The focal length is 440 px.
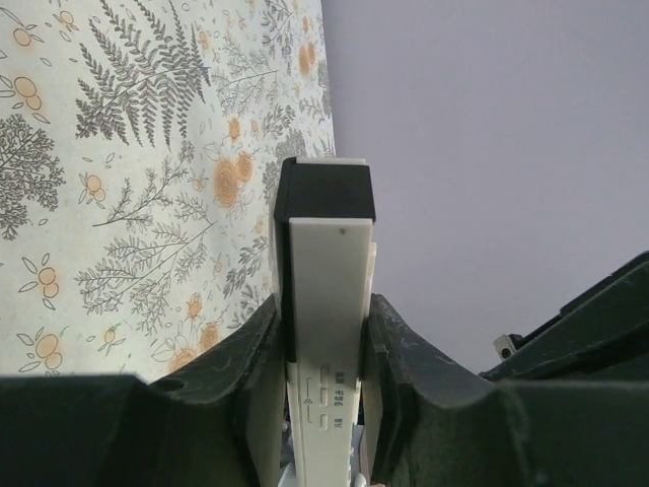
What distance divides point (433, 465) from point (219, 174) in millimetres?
368

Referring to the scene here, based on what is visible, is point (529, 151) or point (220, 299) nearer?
point (220, 299)

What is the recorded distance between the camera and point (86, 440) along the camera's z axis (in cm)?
3.2

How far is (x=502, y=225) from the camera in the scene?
2.424 ft

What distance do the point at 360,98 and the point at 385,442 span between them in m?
0.708

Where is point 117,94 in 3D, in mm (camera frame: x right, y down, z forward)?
(-131, -94, 279)

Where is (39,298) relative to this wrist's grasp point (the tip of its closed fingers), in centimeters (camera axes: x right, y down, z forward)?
(-15.0, 0.8, 7.9)

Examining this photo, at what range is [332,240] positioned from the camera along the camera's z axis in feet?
0.318

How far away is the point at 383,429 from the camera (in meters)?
0.085

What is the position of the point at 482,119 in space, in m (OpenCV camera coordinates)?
(0.253, -0.199, 0.690)

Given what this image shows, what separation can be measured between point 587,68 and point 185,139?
59.6 centimetres

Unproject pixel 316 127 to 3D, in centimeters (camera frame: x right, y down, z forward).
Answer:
(-1.1, -17.4, 65.6)

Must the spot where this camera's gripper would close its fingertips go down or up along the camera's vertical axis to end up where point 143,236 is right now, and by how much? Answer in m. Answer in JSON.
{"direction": "up", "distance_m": 0.025}

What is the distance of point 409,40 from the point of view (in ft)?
2.231

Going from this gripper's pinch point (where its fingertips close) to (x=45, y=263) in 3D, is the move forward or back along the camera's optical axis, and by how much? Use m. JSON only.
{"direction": "forward", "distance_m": 0.083}

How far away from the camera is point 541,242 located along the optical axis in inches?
28.75

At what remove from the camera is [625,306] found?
0.173 m

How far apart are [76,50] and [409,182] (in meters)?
0.583

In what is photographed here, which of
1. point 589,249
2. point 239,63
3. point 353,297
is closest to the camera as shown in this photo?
point 353,297

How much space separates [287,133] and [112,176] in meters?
0.301

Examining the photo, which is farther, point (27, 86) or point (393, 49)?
point (393, 49)

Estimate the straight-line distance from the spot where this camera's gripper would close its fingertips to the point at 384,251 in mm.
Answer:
676

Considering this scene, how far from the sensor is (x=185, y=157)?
34.7cm

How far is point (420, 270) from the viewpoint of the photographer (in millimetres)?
810

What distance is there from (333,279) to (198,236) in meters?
0.282

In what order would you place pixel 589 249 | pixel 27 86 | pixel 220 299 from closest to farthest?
1. pixel 27 86
2. pixel 220 299
3. pixel 589 249

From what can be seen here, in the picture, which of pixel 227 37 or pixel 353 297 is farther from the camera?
pixel 227 37
